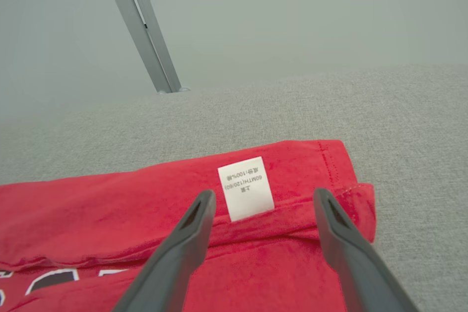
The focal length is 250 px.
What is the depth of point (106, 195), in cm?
18.0
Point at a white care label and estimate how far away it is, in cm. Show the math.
Pixel: (242, 175)
Opposite edges: (224, 194), (268, 182)
Span in pixels = sqrt((268 - 224)^2 + (194 - 182)^2) = 46 px
Real span: about 2.7 cm
Depth = focal length * real span / span in pixels = 250 * 2.7 / 46 = 14.7 cm
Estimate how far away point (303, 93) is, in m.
0.300
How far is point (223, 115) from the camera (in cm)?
28.2
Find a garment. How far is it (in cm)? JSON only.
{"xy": [86, 224], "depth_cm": 17.5}
